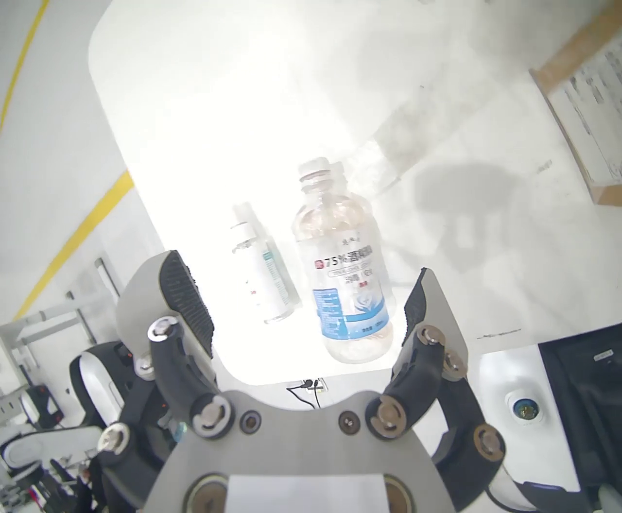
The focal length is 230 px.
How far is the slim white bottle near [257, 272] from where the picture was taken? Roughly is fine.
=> 0.25 metres, roughly.
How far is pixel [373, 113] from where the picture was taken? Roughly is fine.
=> 0.20 metres, roughly.
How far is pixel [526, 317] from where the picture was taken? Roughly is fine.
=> 0.20 metres, roughly.
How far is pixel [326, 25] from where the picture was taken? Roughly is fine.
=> 0.20 metres, roughly.
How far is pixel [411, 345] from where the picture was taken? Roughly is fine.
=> 0.09 metres, roughly.
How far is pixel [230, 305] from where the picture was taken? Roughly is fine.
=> 0.33 metres, roughly.
